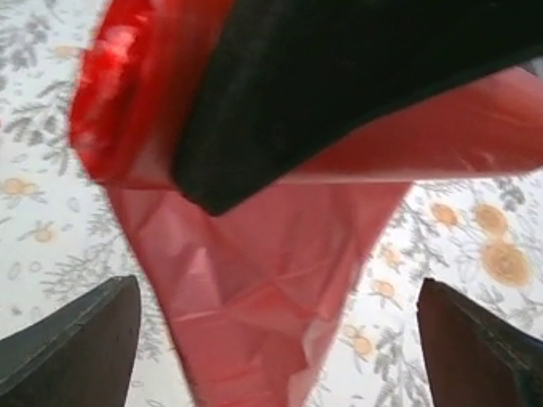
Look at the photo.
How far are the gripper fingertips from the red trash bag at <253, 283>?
8 millimeters
